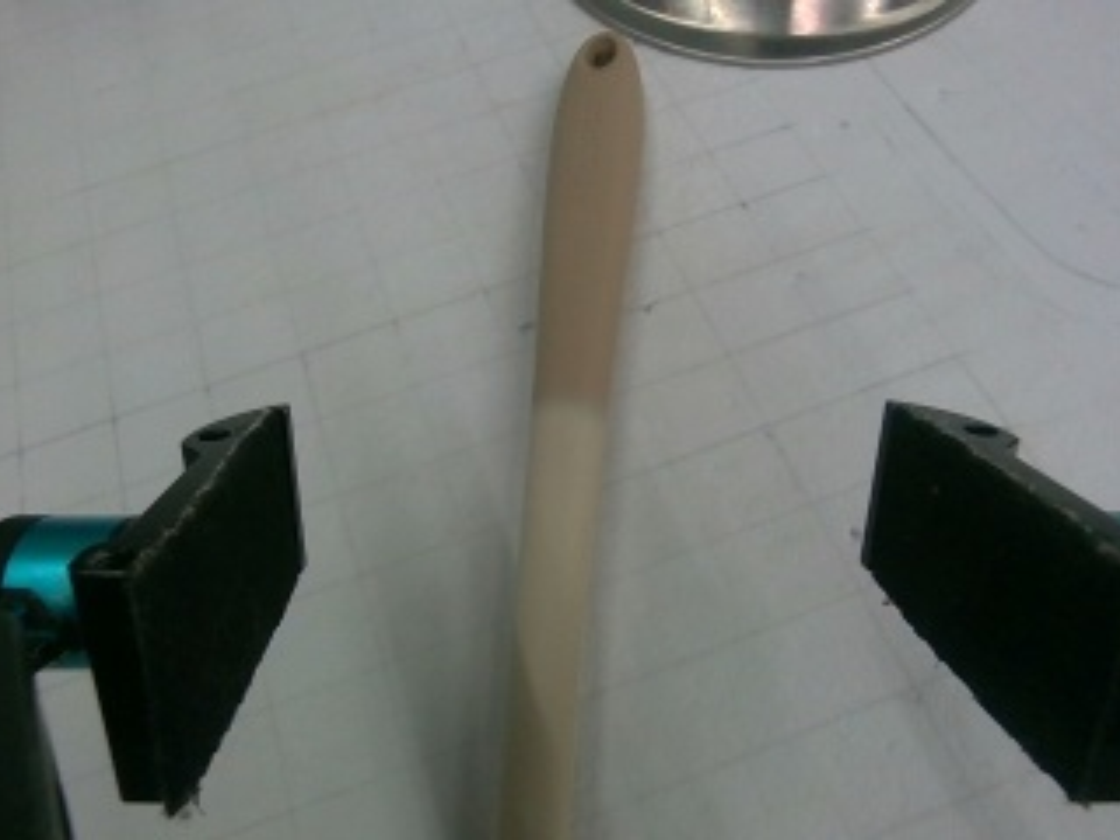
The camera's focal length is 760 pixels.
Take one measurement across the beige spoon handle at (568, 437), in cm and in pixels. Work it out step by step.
True size ≈ 1.5 cm
Edges: (533, 434), (603, 441)
Size in the image = √((603 − 533)² + (441 − 434)²) = 70 px
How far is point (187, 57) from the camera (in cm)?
23.8
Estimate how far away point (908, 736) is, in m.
0.138
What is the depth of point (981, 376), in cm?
16.8
